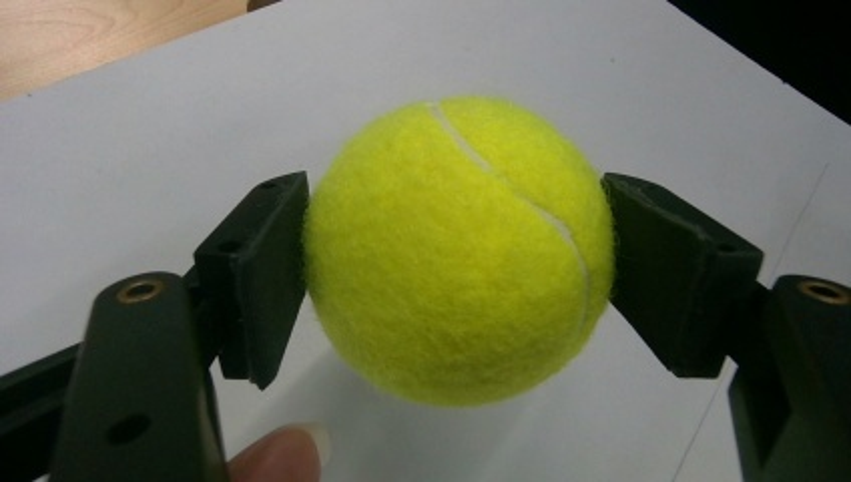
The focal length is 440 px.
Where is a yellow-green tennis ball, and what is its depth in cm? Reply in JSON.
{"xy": [458, 225], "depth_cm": 6.3}
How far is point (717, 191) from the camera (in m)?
0.253
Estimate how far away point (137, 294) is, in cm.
7.4
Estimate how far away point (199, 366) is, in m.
0.059
